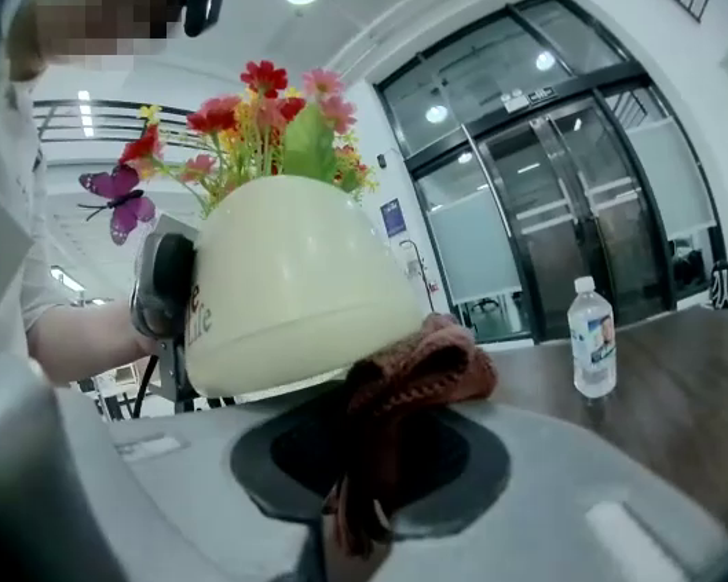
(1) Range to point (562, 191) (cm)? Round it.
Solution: 149 centimeters
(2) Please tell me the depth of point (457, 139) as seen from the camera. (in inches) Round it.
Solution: 81 inches
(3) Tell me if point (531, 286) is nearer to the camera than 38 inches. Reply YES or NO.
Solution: NO
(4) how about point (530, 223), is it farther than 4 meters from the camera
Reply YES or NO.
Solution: NO
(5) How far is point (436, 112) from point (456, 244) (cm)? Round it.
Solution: 194 centimeters
